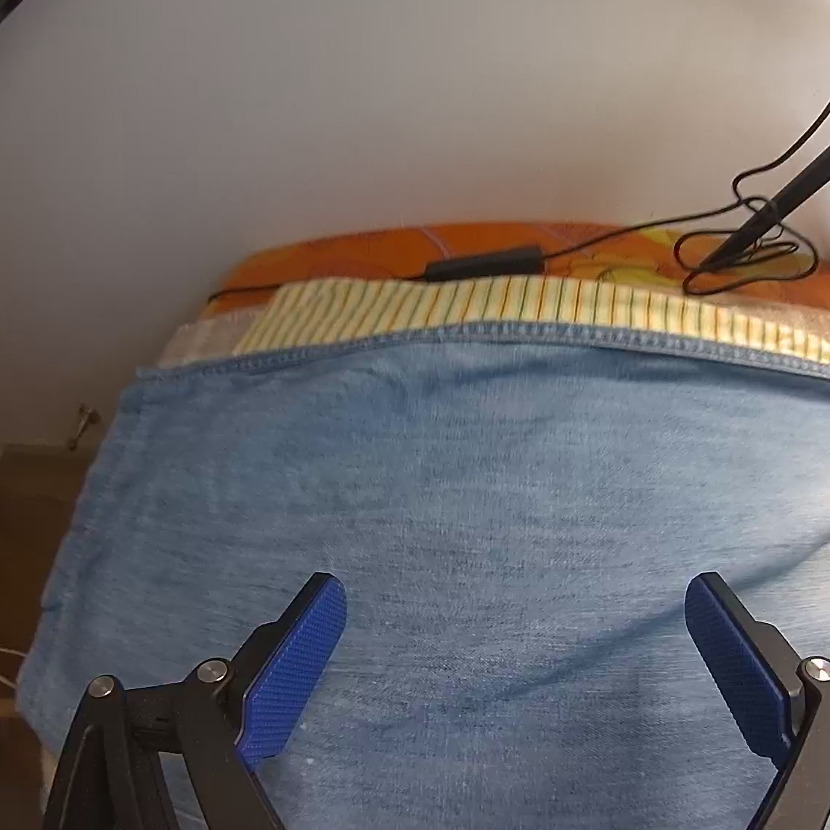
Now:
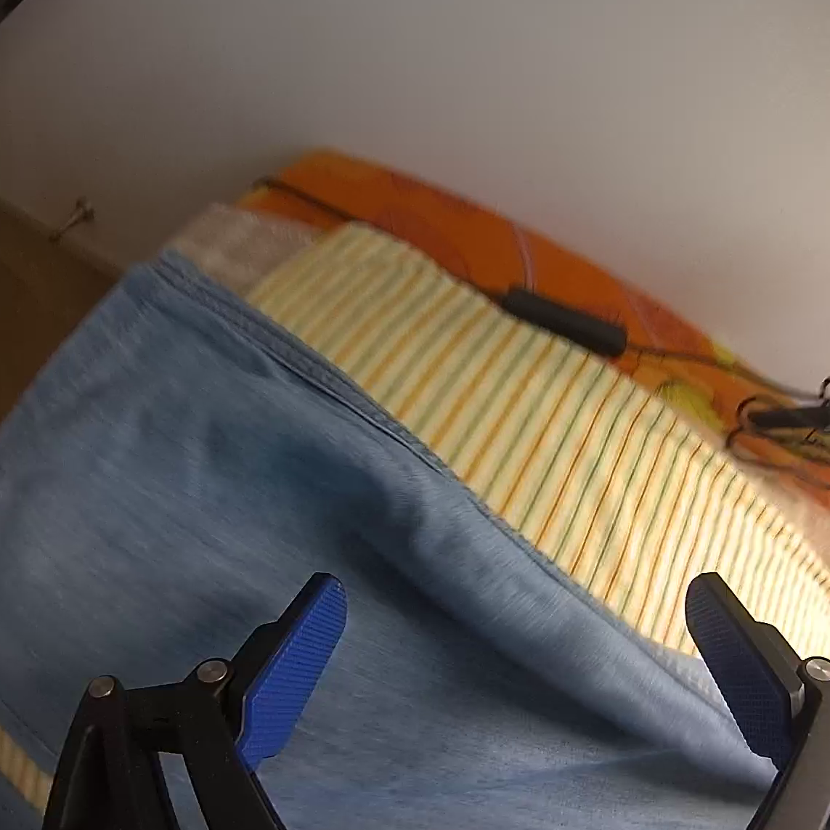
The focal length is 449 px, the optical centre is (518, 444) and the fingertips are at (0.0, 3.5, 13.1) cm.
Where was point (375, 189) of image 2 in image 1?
[299, 259]
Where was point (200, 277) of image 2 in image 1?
[179, 369]
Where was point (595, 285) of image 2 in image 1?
[506, 233]
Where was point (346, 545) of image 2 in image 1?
[345, 494]
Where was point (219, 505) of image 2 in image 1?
[237, 509]
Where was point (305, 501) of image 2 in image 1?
[306, 473]
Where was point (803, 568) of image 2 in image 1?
[825, 360]
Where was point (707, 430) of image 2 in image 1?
[659, 287]
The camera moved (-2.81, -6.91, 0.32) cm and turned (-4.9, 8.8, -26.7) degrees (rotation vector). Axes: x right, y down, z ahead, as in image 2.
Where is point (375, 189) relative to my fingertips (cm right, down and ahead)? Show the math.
Same point in image 1: (299, 259)
Lens distortion: too large to triangulate
Depth by eye: about 25.4 cm
Right of the camera: about -9.6 cm
Down from the camera: about -17.0 cm
Offset = (right, down, depth) - fingertips = (-9.6, -17.0, 25.4) - (0.0, 3.5, 13.1) = (-9.6, -20.5, 12.3) cm
Would closing now pinch that exact spot? no
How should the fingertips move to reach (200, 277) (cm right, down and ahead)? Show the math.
Same point in image 1: (179, 369)
Lens distortion: too large to triangulate
Depth by eye: about 16.8 cm
Right of the camera: about -15.7 cm
Down from the camera: about -8.2 cm
Offset = (right, down, depth) - fingertips = (-15.7, -8.2, 16.8) - (0.0, 3.5, 13.1) = (-15.7, -11.7, 3.7) cm
Would closing now pinch that exact spot? no
